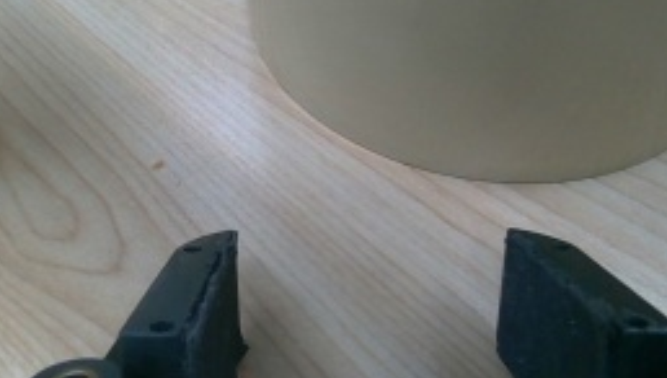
Q: Compute the depth of pixel (557, 345) in camera coordinates. Measure in cm. Format: JSON
A: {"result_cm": 7.4}
Q: Q: distance between pixel (166, 9) and pixel (249, 71)? Measure in cm. Format: JSON
A: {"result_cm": 3.6}
Q: Depth to pixel (166, 9), please. Measure in cm. Format: JSON
A: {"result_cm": 16.4}
Q: Which is the far one, pixel (249, 71) or pixel (559, 306)? Format: JSON
A: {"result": "pixel (249, 71)"}
Q: How far from pixel (559, 306) is pixel (373, 1)? Measure in cm. Format: JSON
A: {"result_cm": 6.2}
Q: Compare pixel (52, 71) with pixel (373, 1): which one is closer to the camera? Format: JSON
A: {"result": "pixel (373, 1)"}
Q: I want to know how far pixel (32, 68) is from the camera. Measure in cm. Format: JSON
A: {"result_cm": 14.9}
